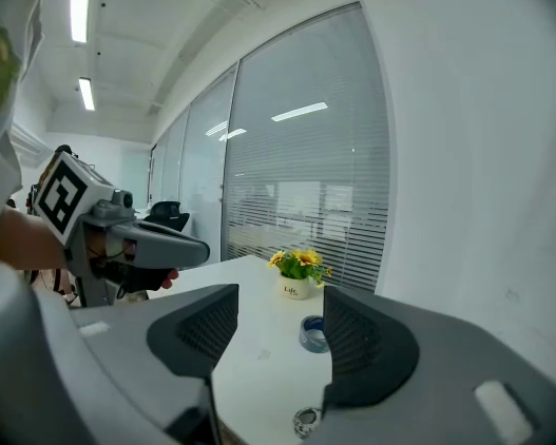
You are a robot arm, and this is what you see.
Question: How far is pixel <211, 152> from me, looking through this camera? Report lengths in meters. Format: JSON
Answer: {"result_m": 1.29}

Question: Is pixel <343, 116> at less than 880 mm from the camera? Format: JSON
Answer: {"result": true}

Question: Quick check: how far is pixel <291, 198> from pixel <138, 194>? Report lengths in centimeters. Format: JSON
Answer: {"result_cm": 462}

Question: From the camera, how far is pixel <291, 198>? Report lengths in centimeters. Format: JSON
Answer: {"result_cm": 81}

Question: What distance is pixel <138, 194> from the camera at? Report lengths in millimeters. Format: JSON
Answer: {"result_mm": 3399}

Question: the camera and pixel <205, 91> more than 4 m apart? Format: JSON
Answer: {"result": false}

